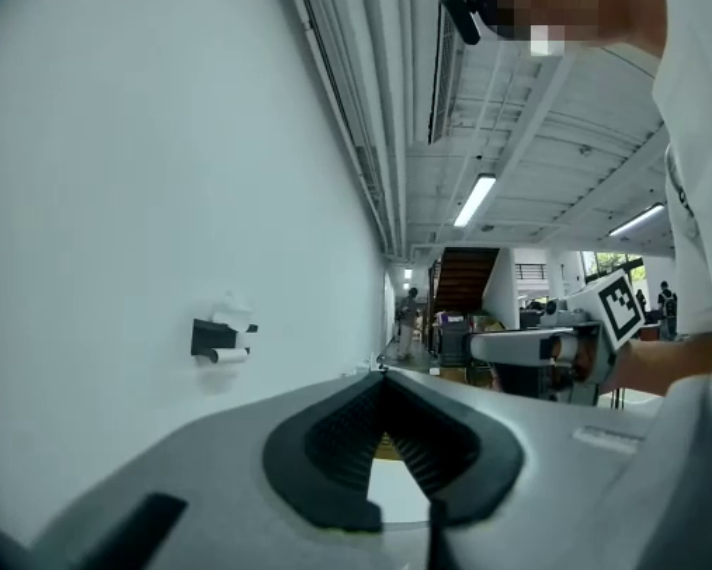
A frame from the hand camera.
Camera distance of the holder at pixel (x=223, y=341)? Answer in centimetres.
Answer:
60.9 centimetres.
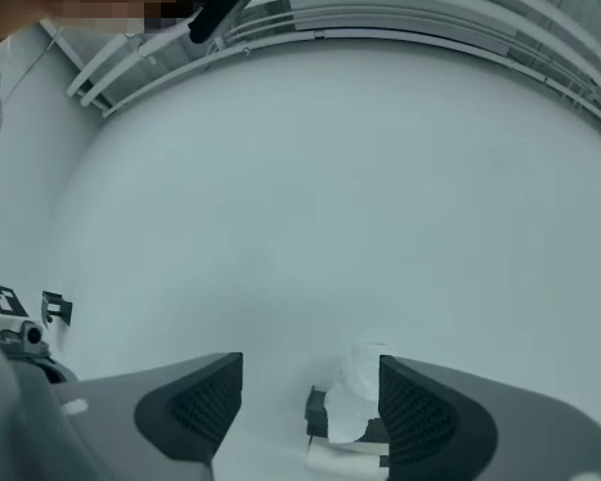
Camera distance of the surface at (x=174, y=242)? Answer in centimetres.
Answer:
46.9 centimetres.
